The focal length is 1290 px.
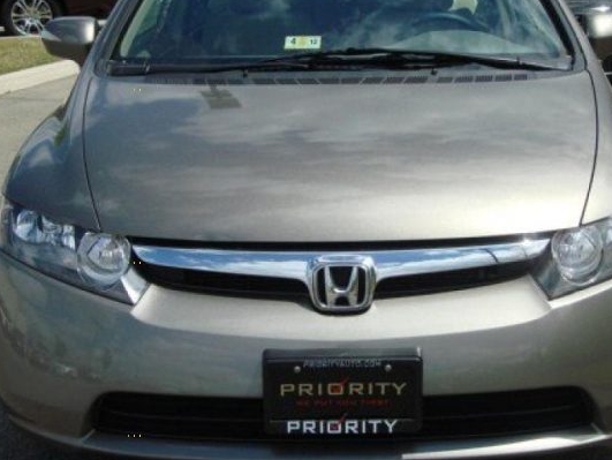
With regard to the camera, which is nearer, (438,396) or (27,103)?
(438,396)

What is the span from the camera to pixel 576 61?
4.20 m

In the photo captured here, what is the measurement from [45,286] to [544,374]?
4.06 ft

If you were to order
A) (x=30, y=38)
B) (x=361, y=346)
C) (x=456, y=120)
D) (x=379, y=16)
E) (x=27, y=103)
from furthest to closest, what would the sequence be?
(x=30, y=38) > (x=27, y=103) > (x=379, y=16) > (x=456, y=120) > (x=361, y=346)

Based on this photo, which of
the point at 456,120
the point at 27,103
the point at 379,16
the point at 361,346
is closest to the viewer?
the point at 361,346

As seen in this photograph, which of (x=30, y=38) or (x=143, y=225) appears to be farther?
(x=30, y=38)

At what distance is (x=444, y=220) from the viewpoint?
3.13 meters

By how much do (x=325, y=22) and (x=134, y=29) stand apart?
665 mm

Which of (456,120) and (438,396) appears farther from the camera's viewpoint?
(456,120)

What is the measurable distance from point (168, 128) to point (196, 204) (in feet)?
1.71

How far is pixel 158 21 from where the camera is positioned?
4.53 metres

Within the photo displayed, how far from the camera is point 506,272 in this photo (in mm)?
3115

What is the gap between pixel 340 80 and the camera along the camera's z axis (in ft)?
13.3

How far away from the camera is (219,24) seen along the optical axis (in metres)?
4.47

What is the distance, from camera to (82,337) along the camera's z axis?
3.13 m

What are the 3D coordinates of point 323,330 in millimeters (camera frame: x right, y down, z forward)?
(40, 234, 3024)

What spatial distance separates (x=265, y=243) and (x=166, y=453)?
556 millimetres

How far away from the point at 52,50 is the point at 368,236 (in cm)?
226

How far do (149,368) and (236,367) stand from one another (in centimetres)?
21

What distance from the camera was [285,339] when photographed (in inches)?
119

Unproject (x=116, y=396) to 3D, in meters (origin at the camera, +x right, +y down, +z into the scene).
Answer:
(-0.46, 0.40, 3.16)

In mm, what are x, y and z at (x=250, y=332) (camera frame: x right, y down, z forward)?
(-128, 238, 3021)

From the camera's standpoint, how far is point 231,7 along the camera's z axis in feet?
14.9
